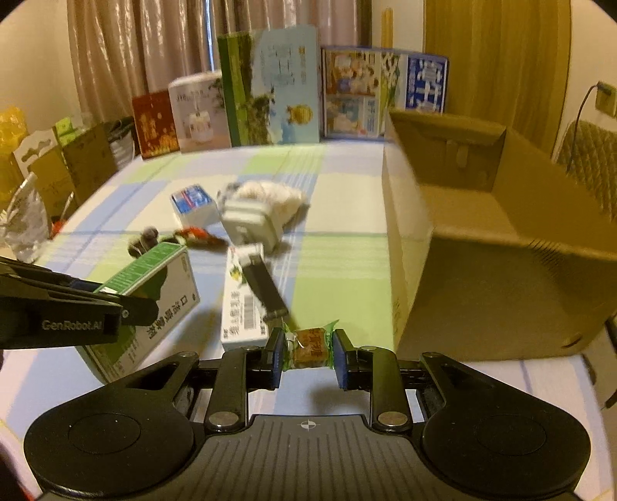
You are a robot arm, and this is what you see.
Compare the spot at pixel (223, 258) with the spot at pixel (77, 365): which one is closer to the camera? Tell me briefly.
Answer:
The spot at pixel (77, 365) is nearer the lens.
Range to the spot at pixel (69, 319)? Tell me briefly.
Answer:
Approximately 10.2 cm.
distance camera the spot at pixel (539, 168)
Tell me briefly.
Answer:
The camera is 27.5 cm from the spot at pixel (539, 168).
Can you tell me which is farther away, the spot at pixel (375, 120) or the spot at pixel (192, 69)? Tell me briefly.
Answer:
the spot at pixel (192, 69)
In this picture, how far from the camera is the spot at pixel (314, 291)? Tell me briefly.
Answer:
29.6 cm, roughly.
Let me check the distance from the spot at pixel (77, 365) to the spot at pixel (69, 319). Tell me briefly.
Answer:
Best guess: 19.0 cm.
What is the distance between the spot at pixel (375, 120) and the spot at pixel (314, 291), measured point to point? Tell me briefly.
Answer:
About 48.3 cm, straight-line.
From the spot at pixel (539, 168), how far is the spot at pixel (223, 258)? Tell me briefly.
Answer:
Roughly 43.4 cm in a straight line.
